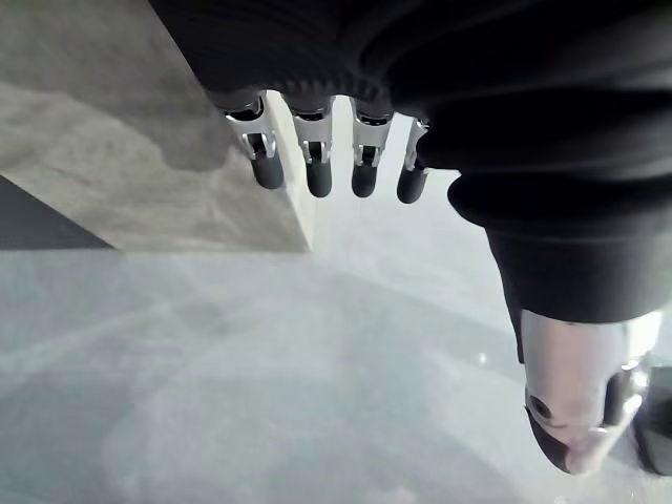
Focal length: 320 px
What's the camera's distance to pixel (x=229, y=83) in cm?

8.0

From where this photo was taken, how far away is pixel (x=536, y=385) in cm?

8.2

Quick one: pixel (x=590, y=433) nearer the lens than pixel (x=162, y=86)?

yes

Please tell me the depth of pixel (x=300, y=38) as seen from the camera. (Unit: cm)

6.0

